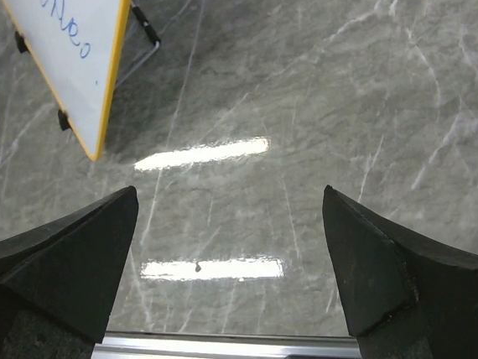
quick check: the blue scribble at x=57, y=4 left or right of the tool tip left
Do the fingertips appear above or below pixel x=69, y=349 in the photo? above
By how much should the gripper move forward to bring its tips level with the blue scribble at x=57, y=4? 243 millimetres
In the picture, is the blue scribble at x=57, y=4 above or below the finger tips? above
